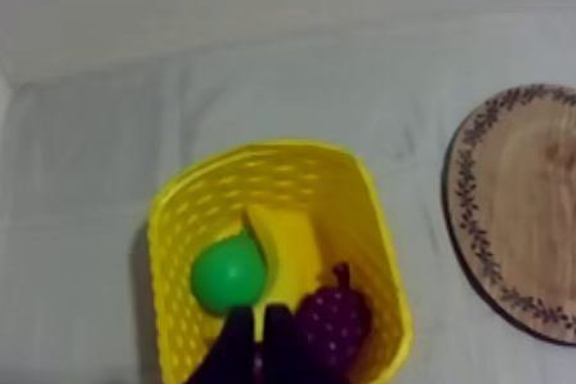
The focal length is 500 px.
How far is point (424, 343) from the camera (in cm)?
43.3
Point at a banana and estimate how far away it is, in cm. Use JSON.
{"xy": [288, 251], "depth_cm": 45.5}
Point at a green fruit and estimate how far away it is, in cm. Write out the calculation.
Position in the image: (230, 276)
Opposite edges: (194, 294), (263, 258)
Size in the image = √((263 − 194)² + (294 − 258)²) = 78 px
True size ≈ 7.1 cm
Depth = focal length × true size / size in the image = 500 × 7.1 / 78 = 45.5 cm
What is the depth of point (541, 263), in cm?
44.6
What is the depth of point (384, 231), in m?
0.379
